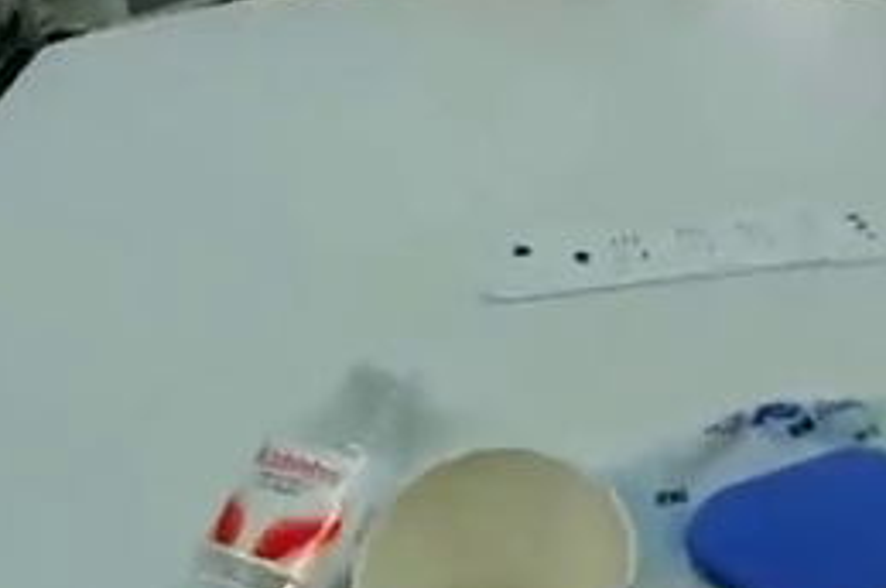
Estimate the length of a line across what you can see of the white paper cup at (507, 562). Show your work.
Physical size ≈ 7.4 cm
Edge pixels: (357, 562), (634, 562)
Apparent size = 634 - 357 = 277 px
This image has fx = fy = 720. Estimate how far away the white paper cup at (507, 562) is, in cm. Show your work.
Distance from the camera = focal length * physical size / apparent size = 720 * 7.4 / 277 = 19.2 cm
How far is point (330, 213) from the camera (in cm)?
42.4
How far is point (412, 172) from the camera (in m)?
0.46
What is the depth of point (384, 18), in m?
0.67
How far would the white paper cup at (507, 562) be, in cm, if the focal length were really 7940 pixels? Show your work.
Distance from the camera = focal length * physical size / apparent size = 7940 * 7.4 / 277 = 212.1 cm
